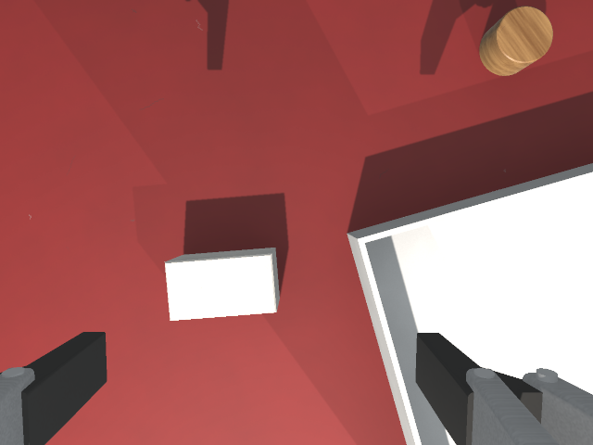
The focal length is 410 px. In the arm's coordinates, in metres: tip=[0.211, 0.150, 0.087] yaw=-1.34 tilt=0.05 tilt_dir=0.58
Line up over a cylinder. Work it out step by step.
Cylinder: at (516, 41)
Where the gripper would land: (280, 283)
Offset right in the image ≈ 0.137 m
Offset up in the image ≈ 0.147 m
Image right, in the arm's axes = (cos(yaw), sin(yaw)) = (cos(-1.34), sin(-1.34)) = (0.229, -0.973)
Image up, in the arm's axes = (-sin(yaw), cos(yaw)) = (0.973, 0.229)
Move = offset right × image right + offset up × image up = 0.137 × (0.229, -0.973) + 0.147 × (0.973, 0.229) = (0.174, -0.100) m
Goal = tip + move = (0.211, 0.150) + (0.174, -0.100) = (0.385, 0.050) m
Length of the move = √(0.174² + (-0.100)²) = 0.201 m
Lined up before moving (within 0.02 m)? 0.201 ≥ 0.02, so no
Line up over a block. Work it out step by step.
Block: at (222, 284)
Where the gripper would land: (280, 283)
Offset right in the image ≈ -0.031 m
Offset up in the image ≈ 0.006 m
Image right, in the arm's axes = (cos(yaw), sin(yaw)) = (cos(-1.34), sin(-1.34)) = (0.229, -0.973)
Image up, in the arm's axes = (-sin(yaw), cos(yaw)) = (0.973, 0.229)
Move = offset right × image right + offset up × image up = -0.031 × (0.229, -0.973) + 0.006 × (0.973, 0.229) = (-0.001, 0.032) m
Goal = tip + move = (0.211, 0.150) + (-0.001, 0.032) = (0.210, 0.182) m
Length of the move = √((-0.001)² + 0.032²) = 0.032 m
Lined up before moving (within 0.02 m)? 0.032 ≥ 0.02, so no
